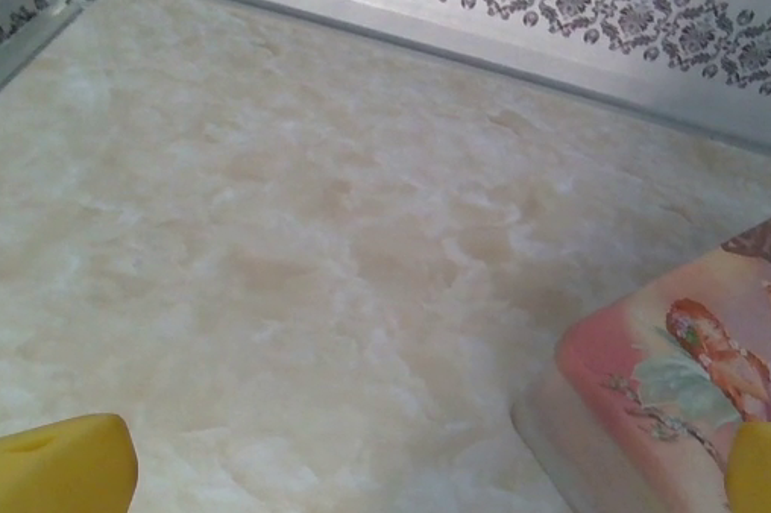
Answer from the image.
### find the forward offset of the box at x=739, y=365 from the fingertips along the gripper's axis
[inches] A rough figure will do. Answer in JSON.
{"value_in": 6}

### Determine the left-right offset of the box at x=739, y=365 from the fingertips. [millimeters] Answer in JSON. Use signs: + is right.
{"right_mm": 149}

